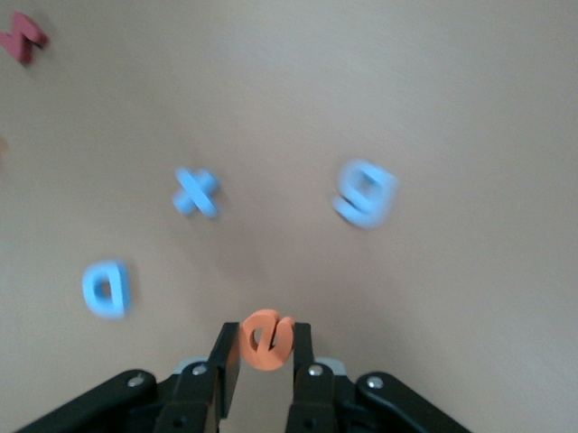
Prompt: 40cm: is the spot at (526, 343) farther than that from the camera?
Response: no

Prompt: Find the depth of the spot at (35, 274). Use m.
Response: 0.240

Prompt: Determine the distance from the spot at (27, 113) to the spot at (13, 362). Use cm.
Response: 17.6

